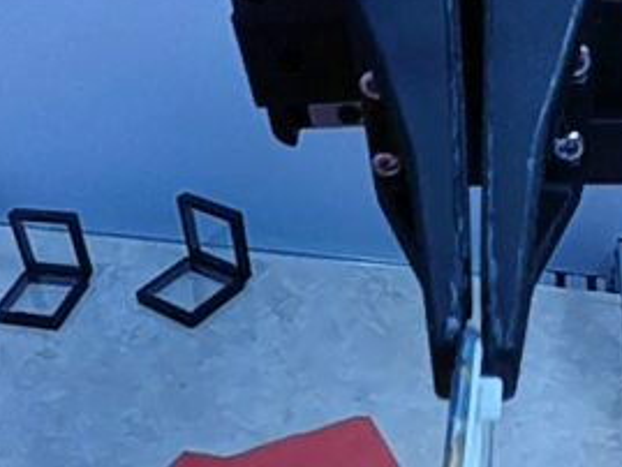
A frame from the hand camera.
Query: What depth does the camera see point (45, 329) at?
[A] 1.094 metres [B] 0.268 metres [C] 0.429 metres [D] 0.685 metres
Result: D
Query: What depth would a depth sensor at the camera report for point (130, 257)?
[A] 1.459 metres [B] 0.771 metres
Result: B
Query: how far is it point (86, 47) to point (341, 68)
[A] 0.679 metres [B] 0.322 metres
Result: A
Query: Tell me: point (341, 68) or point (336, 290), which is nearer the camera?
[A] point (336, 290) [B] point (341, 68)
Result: B
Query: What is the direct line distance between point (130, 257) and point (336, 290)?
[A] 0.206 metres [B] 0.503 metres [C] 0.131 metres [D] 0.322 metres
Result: A
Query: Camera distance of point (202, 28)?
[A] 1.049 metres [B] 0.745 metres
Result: B
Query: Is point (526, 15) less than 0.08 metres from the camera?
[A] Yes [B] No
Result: B
